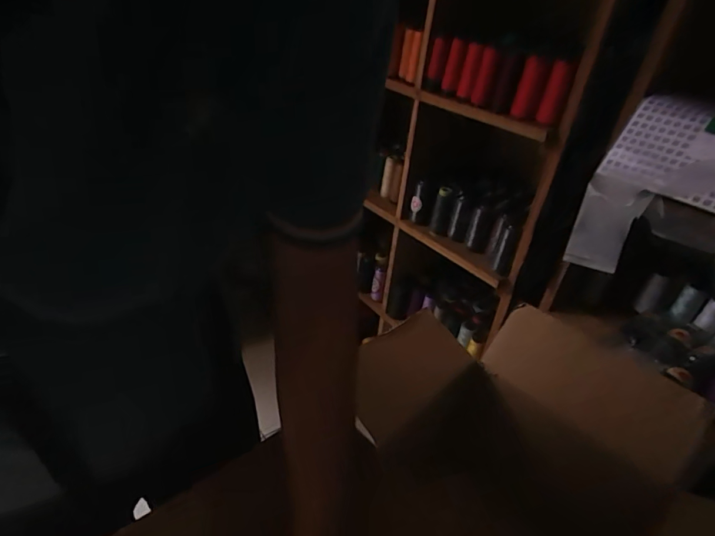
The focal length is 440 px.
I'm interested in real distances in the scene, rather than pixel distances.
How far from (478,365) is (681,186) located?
1.189 ft

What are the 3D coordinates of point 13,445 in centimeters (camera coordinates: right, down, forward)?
(-25.6, 13.3, 32.8)

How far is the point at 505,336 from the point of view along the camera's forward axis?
702 millimetres

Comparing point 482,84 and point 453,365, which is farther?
point 482,84

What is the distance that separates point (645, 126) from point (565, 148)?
5.15 inches

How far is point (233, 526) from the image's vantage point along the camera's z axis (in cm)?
41.4

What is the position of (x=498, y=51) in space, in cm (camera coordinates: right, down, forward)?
(25.6, -39.4, 80.0)

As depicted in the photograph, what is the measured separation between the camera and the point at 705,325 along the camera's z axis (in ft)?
2.552

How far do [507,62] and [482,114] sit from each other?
0.099 m

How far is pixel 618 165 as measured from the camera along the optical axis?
25.03 inches

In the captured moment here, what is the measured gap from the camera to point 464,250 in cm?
103.0

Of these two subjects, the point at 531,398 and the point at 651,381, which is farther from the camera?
the point at 531,398

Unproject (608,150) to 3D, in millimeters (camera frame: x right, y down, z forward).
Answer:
(374, -176, 658)

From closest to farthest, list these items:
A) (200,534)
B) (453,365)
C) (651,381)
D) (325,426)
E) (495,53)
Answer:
(325,426), (200,534), (651,381), (453,365), (495,53)

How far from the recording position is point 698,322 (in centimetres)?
79.9

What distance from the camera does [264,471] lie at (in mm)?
406

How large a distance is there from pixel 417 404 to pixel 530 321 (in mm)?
228

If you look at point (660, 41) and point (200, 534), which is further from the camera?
point (660, 41)

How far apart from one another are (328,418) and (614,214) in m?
0.504

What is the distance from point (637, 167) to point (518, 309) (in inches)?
10.05

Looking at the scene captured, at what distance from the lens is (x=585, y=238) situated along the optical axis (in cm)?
66.0

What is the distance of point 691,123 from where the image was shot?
1.886 ft

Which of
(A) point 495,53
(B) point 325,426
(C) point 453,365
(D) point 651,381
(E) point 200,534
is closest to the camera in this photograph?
(B) point 325,426
